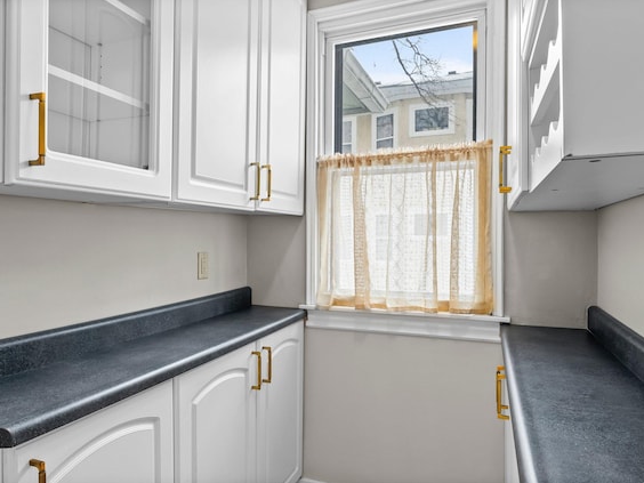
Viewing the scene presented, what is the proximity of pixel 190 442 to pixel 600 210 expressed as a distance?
1.71 metres

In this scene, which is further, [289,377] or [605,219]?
[289,377]

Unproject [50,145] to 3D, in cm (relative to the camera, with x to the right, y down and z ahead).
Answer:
(-61, -21, 101)

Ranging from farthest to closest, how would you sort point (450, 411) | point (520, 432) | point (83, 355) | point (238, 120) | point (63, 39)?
point (450, 411) → point (238, 120) → point (83, 355) → point (63, 39) → point (520, 432)

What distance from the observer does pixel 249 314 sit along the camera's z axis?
2.11 metres

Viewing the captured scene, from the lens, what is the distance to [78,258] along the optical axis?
1443 mm

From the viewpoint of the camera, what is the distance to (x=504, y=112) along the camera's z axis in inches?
75.7

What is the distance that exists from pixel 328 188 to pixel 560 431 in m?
1.52

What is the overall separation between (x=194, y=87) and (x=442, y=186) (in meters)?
1.13

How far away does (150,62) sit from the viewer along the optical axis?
131cm

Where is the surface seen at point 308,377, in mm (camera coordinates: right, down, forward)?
(-65, 667, 2234)

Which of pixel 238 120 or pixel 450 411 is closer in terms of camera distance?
pixel 238 120

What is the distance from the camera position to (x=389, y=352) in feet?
6.87

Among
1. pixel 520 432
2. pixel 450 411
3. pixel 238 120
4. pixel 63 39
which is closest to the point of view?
pixel 520 432

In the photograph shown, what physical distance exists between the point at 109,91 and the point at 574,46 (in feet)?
3.60

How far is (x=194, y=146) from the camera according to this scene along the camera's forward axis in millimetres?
1459

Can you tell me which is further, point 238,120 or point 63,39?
point 238,120

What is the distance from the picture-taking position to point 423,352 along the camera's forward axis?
204cm

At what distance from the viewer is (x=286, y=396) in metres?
2.01

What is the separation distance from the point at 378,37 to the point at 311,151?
2.16ft

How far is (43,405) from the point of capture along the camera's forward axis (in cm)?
95

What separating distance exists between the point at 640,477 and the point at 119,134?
1349mm

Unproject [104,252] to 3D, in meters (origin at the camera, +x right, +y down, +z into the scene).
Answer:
(-0.74, 0.04, 1.54)
